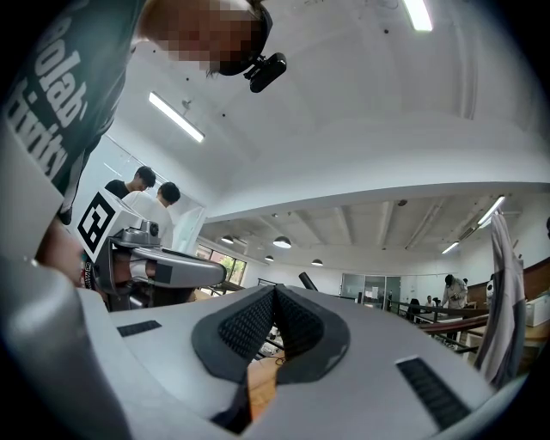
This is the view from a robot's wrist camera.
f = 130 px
If you measured straight from point [356, 199] to point [369, 177] with a ruler, what would you get? Roughly is fine. Reply in plain English. -> Approximately 0.3 meters.
Estimate the distance from the camera to point [376, 247]. Roughly is fine. Reply in plain English. -> About 5.0 meters from the camera.
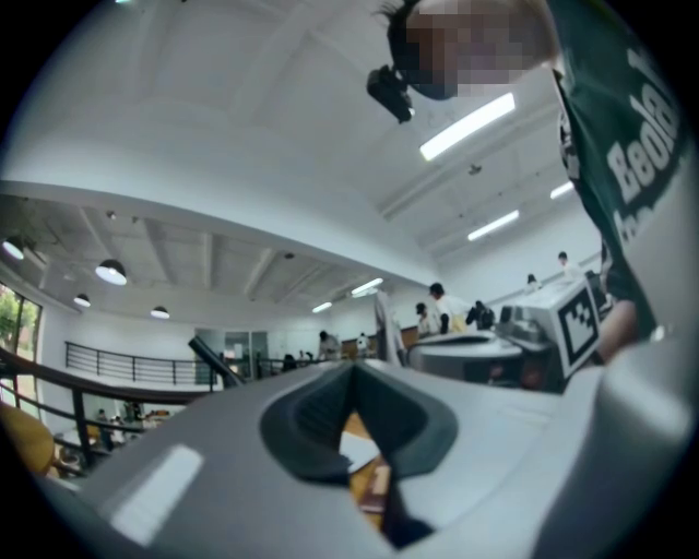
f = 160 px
If you measured straight from point [387, 242] to point [370, 273] with a ruler, what would you get? Roughly is fine. Reply in plain English. -> Approximately 0.7 meters.
Estimate the distance from the camera to point [323, 311]. Roughly is fine. Reply in plain English. -> About 7.4 meters from the camera.
